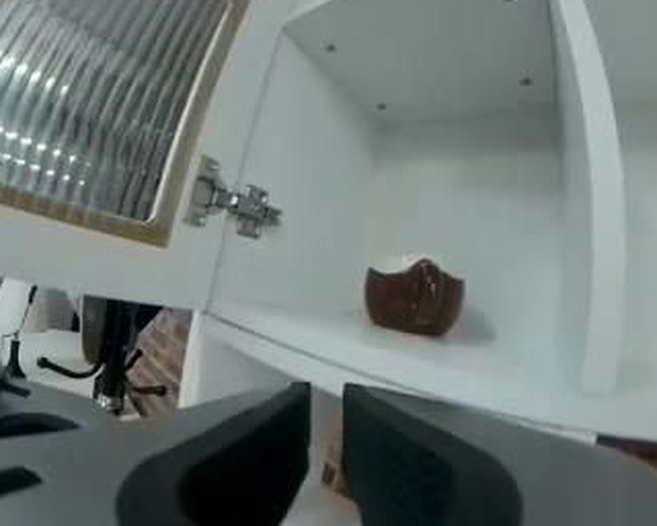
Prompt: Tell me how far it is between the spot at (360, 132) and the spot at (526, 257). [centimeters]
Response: 28.3 centimeters.

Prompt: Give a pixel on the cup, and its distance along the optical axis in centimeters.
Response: (413, 298), 26.6 centimeters

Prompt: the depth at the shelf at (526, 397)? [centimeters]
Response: 11.7 centimeters.

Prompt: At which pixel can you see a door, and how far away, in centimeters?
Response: (97, 60), 17.0 centimeters

